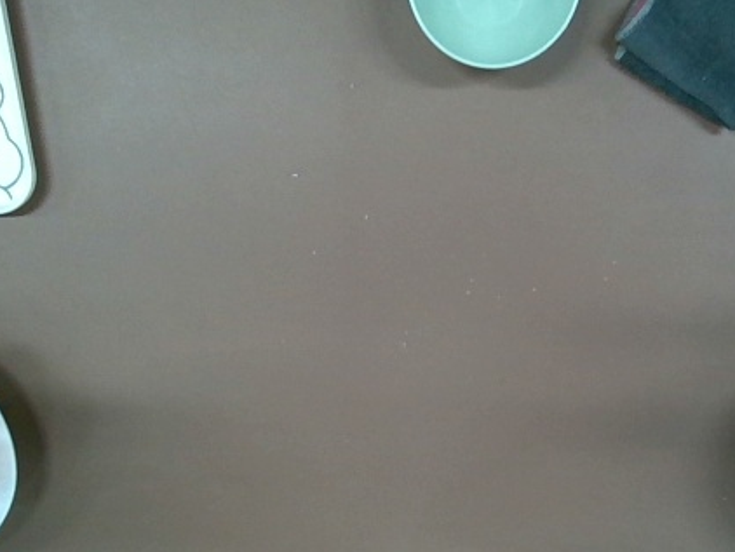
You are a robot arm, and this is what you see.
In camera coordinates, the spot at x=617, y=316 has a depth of 54.8 centimetres.
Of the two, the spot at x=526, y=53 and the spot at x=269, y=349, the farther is the spot at x=269, y=349.
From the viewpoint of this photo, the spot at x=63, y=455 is 62.6 centimetres away.
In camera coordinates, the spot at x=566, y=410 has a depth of 56.5 centimetres.
